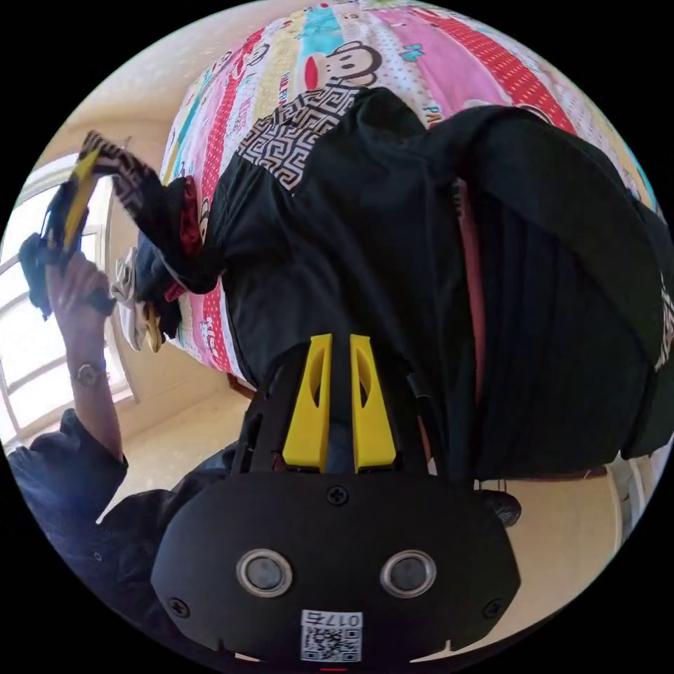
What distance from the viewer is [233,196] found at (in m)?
0.252

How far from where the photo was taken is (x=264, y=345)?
286 millimetres

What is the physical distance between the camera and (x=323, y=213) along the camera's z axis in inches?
7.43

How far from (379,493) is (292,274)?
0.801 feet

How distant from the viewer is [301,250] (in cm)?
22.0

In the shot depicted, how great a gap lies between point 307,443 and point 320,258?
193 mm

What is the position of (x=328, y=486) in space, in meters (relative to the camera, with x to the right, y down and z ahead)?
(-0.003, 0.039, 0.046)

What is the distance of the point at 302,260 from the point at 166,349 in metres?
1.423

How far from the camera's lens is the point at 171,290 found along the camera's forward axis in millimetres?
390

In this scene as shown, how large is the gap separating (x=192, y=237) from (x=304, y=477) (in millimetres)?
507

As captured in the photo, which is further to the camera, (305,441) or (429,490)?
(305,441)

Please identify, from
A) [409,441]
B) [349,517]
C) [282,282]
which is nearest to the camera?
[349,517]

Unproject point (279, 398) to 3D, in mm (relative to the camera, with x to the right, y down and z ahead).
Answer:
(-25, 22, 79)

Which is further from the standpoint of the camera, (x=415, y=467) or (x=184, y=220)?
(x=184, y=220)

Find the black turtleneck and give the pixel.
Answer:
(337,232)

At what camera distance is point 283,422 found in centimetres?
7.0

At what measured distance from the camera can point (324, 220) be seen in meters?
0.192

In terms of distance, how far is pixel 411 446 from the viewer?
62mm
